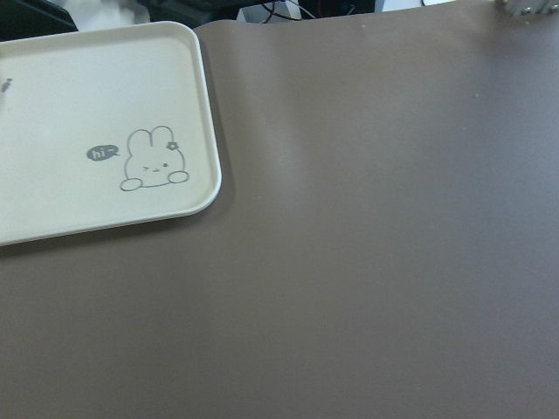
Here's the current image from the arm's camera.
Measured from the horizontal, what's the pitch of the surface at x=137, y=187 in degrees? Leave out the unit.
1

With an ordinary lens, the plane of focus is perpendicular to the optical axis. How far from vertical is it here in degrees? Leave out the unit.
66

